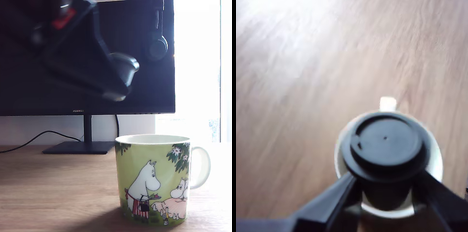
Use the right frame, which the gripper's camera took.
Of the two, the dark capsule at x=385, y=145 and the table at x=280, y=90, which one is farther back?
table

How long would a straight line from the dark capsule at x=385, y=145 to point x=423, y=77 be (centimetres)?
25.5

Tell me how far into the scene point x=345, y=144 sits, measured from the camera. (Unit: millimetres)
102

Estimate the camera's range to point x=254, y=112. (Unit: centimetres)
30.5

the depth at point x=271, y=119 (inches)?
11.8

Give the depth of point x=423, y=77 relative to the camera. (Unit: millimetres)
328

